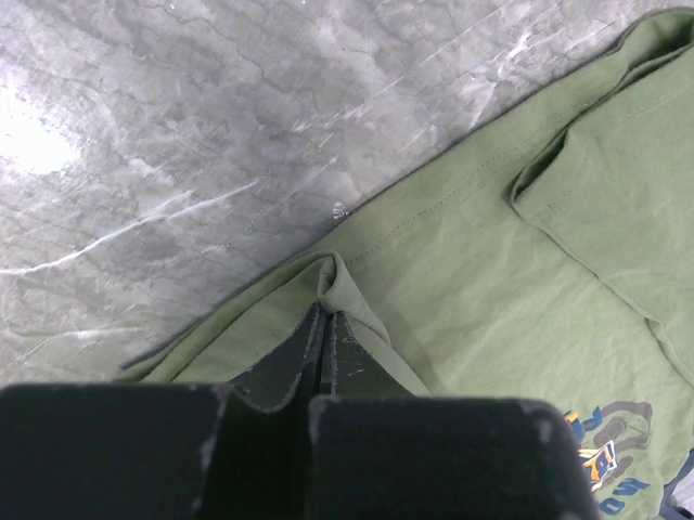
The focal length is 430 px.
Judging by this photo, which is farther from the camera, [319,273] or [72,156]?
[319,273]

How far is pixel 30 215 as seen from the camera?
12.7 cm

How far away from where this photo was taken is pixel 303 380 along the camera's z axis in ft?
0.272

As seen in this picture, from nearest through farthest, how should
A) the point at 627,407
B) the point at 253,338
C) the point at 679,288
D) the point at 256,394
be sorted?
the point at 256,394 → the point at 253,338 → the point at 679,288 → the point at 627,407

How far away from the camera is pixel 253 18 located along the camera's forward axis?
4.75 inches

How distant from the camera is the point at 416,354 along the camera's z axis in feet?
0.703

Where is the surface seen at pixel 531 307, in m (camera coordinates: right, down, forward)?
(0.099, 0.024, 0.225)

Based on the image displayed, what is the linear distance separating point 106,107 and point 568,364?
0.280 m

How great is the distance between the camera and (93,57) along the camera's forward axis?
113 millimetres

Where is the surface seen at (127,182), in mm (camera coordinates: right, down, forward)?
(-68, -25, 131)

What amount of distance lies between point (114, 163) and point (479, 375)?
0.207m

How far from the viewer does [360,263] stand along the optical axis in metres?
0.175

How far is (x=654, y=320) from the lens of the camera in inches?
10.39

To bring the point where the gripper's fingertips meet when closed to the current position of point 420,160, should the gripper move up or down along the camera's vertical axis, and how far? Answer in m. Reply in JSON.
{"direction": "up", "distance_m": 0.057}

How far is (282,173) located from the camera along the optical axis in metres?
0.147

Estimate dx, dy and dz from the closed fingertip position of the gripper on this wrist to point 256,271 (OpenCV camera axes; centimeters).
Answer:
(-2.8, -1.4, 1.3)

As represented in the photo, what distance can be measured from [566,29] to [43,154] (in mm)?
180

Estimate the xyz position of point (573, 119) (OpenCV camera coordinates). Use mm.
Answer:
(94, -59, 173)

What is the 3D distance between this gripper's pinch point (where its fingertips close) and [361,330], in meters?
0.027

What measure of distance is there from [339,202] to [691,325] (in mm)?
274

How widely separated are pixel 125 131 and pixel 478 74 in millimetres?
120

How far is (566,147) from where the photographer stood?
0.174 meters

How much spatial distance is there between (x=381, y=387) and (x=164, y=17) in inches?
4.37

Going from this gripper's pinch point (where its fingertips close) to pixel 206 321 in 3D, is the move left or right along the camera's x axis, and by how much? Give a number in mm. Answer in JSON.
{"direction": "left", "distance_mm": 48}

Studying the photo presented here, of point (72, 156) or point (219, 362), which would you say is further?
point (219, 362)

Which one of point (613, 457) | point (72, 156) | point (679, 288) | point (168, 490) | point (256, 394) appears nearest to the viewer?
point (168, 490)

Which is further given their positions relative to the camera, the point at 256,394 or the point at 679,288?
the point at 679,288
